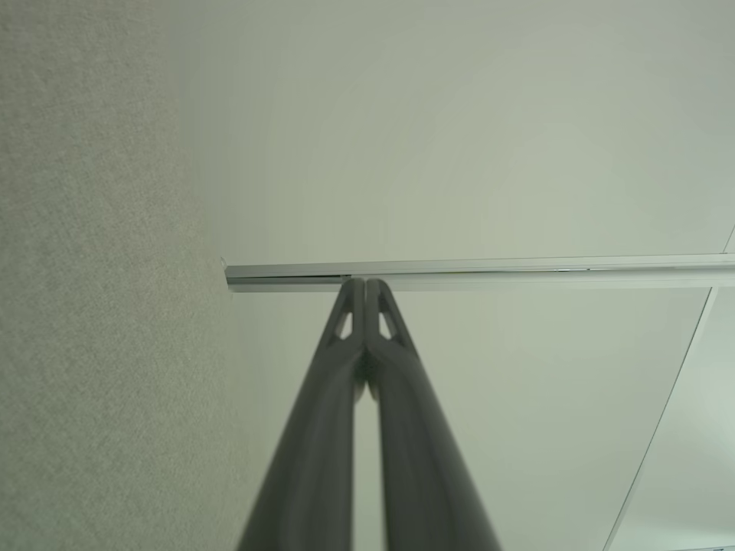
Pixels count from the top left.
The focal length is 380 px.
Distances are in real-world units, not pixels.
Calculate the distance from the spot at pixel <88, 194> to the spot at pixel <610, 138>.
64.3 cm.
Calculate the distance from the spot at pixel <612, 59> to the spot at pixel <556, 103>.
9.1 cm.
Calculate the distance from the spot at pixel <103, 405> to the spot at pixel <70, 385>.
2.9 cm.
